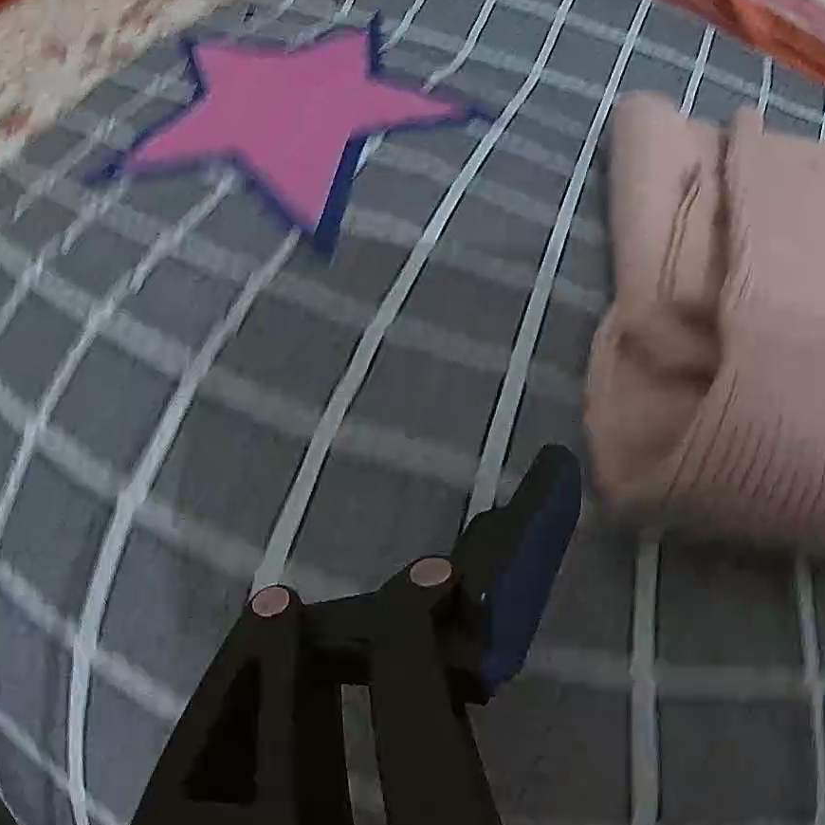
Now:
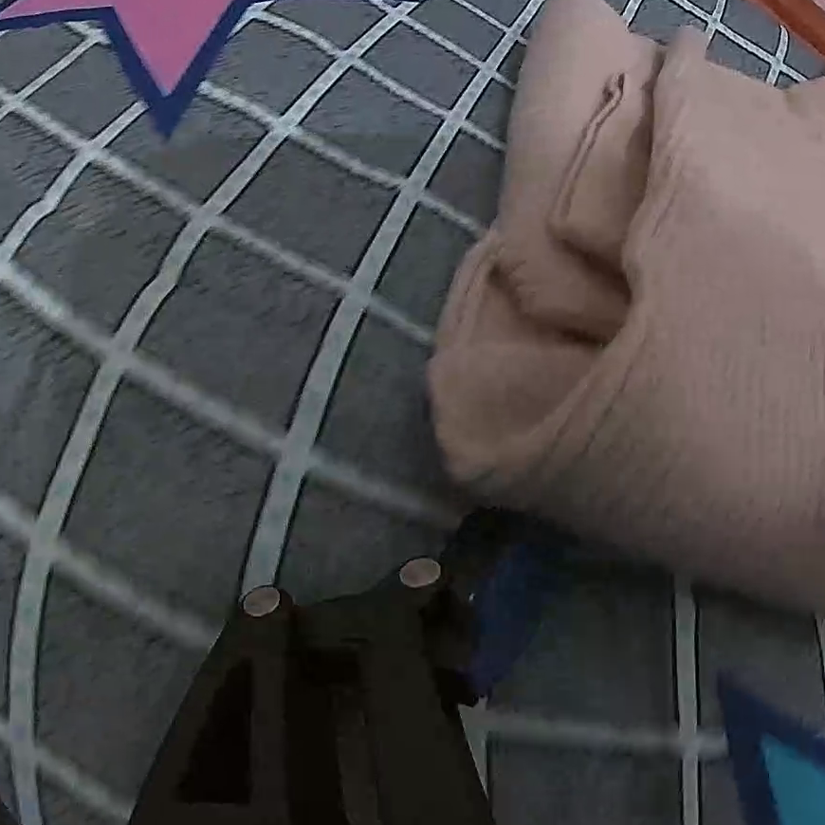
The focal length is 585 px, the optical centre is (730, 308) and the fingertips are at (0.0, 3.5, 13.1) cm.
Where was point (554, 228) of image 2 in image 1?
[665, 299]
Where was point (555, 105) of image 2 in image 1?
[644, 197]
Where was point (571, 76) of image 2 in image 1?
[652, 170]
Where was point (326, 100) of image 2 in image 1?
[457, 213]
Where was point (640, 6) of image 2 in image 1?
[696, 94]
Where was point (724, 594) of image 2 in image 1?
out of view
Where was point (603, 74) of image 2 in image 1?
[680, 165]
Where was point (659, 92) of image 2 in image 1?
[729, 173]
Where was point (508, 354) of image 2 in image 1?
[642, 403]
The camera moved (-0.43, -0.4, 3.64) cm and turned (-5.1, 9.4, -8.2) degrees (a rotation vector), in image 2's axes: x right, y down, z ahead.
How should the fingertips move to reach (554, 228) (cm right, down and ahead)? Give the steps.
In image 1: (665, 299)
Lens distortion: too large to triangulate
Depth ≈ 13.3 cm
Right of the camera ≈ -4.2 cm
Down from the camera ≈ -1.9 cm
From the fingertips = (right, down, depth) - fingertips = (-4.2, -1.9, 13.3) - (0.0, 3.5, 13.1) = (-4.2, -5.4, 0.2) cm
Between the fingers? no
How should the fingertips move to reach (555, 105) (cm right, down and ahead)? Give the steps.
In image 1: (644, 197)
Lens distortion: too large to triangulate
Depth ≈ 15.6 cm
Right of the camera ≈ -5.0 cm
Down from the camera ≈ -5.8 cm
From the fingertips = (right, down, depth) - fingertips = (-5.0, -5.8, 15.6) - (0.0, 3.5, 13.1) = (-5.0, -9.3, 2.5) cm
Between the fingers? no
